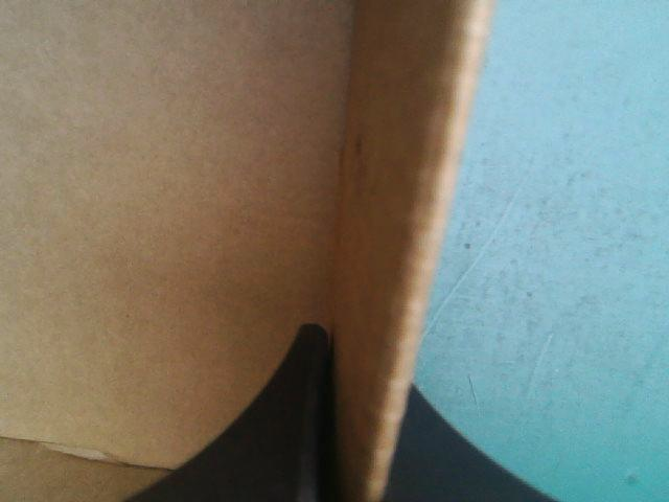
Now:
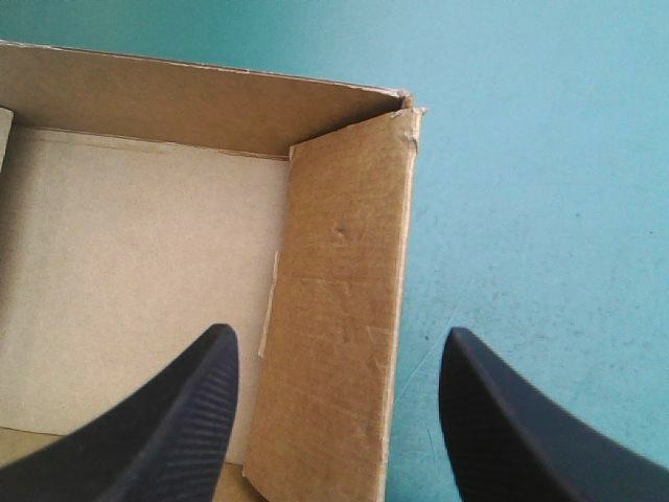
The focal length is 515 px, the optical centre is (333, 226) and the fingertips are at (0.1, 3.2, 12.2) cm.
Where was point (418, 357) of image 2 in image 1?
[455, 274]
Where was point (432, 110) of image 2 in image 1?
out of view
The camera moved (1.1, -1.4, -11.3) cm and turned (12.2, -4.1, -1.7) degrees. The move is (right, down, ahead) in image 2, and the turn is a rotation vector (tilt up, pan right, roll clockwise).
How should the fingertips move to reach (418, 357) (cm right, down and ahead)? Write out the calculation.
Match in image 1: (455, 274)
Lens distortion: small
Corrected for the turn = (455, 274) rotated by (-12.2, 4.1, 1.7) degrees = (498, 395)
Parallax in x = 498 − 418 = 80 px
Pixels from centre = 498 − 333 = 165 px
Depth = (focal length × move right − pixels from centre × move ahead) ÷ parallax = (515 × 1.1 − 165 × (-11.3)) ÷ 80 = (566.5 − (-1864.5)) ÷ 80 = 2431 ÷ 80 = 30.4 cm
Right of the camera = (x − centre x) × depth ÷ focal length = (418 − 333) × 30.4 ÷ 515 = 5.0 cm
Down from the camera = (y − centre y) × depth ÷ focal length = (357 − 226) × 30.4 ÷ 515 = 7.7 cm
Offset = (right, down, depth) − fingertips = (5.0, 7.7, 30.4) − (0.1, 3.2, 12.2) = (4.9, 4.5, 18.2) cm
Between the fingers? no
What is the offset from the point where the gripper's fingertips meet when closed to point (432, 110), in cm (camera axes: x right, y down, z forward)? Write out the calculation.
Match in image 1: out of view, so can't triangulate
Depth by eye ≈ 32.4 cm
Right of the camera = (x − centre x) × depth ÷ focal length = (432 − 333) × 32.4 ÷ 515 = 6.2 cm
Down from the camera = (y − centre y) × depth ÷ focal length = (110 − 226) × 32.4 ÷ 515 = -7.3 cm
Offset = (right, down, depth) − fingertips = (6.2, -7.3, 32.4) − (0.1, 3.2, 12.2) = (6.1, -10.5, 20.2) cm
Between the fingers? no
